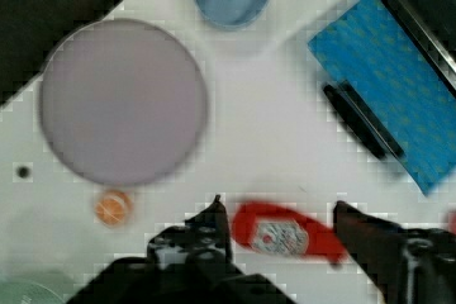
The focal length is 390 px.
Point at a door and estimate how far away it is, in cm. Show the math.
Pixel: (400, 95)
Edge pixels: (373, 112), (431, 67)
Span in the image = sqrt((431 - 373)^2 + (112 - 67)^2) = 73 px
Real span ≈ 9.7 cm
Distance from the camera = focal length * real span / span in the image = 390 * 9.7 / 73 = 51.8 cm
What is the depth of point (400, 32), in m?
0.524
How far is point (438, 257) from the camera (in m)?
0.113
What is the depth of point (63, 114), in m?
0.535
